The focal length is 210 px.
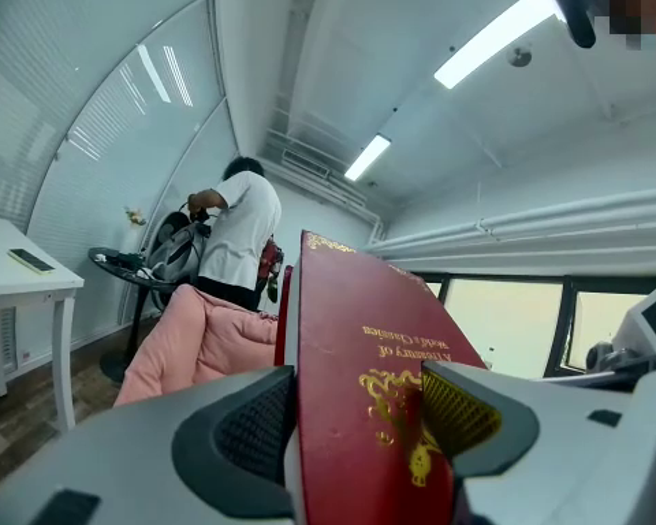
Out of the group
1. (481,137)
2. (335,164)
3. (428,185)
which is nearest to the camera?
(481,137)

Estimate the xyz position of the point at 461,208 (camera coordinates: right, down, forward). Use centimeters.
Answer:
(173.5, -72.3, 230.9)

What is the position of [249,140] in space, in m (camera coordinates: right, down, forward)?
(-1.238, -1.847, 2.823)

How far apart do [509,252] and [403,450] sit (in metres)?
2.301

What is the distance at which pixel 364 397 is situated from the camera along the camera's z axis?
98 mm

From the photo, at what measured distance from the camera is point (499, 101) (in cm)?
130.7

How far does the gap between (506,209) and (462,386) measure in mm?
2453

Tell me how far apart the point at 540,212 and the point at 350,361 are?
72.24 inches

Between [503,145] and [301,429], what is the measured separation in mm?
3004

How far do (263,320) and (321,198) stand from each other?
379.9 cm

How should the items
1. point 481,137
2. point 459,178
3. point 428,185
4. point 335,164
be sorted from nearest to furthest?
point 481,137
point 459,178
point 428,185
point 335,164

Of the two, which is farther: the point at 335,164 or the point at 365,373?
the point at 335,164

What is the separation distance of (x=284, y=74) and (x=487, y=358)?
3868mm

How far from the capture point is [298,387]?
9.7 cm

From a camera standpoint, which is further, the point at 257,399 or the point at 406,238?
the point at 406,238

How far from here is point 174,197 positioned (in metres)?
1.745

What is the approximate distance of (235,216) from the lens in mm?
1124

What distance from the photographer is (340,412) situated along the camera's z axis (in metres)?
0.090

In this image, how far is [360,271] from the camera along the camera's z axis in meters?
0.160

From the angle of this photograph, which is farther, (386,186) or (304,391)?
(386,186)

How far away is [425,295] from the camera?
175mm

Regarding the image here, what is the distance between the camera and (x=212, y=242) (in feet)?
3.656

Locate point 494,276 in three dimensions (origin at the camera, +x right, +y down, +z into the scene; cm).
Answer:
(197.2, 17.8, 198.4)
